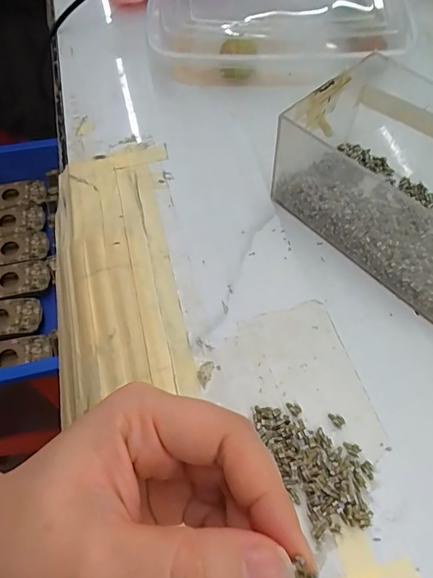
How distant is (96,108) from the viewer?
353 mm

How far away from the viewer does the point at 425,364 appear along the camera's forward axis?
253 mm

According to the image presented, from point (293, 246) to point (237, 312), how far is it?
0.203 ft

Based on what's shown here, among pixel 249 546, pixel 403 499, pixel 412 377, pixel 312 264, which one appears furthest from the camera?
pixel 312 264

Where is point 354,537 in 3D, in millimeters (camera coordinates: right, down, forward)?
(64, 115, 213)

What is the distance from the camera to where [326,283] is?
0.28m

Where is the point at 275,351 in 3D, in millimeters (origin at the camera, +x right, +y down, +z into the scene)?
(34, 36, 256)

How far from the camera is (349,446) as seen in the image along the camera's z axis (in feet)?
0.76

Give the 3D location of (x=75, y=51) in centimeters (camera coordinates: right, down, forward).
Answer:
(-12.9, -21.7, 38.8)

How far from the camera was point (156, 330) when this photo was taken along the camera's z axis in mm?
256

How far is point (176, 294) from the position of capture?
27.3 centimetres

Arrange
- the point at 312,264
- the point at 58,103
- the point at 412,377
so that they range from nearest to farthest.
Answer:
the point at 412,377 → the point at 312,264 → the point at 58,103

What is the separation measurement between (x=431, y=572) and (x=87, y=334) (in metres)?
0.20

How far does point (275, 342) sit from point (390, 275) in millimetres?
81

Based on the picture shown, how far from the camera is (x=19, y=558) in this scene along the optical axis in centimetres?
13.4

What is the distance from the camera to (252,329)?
0.863ft

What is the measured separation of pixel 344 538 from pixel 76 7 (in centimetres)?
46.4

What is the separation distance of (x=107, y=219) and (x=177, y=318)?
0.288 feet

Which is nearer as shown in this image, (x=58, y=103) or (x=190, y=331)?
(x=190, y=331)

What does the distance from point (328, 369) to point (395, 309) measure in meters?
0.06

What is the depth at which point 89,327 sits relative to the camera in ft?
0.85

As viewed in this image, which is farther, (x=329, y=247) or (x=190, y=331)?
(x=329, y=247)
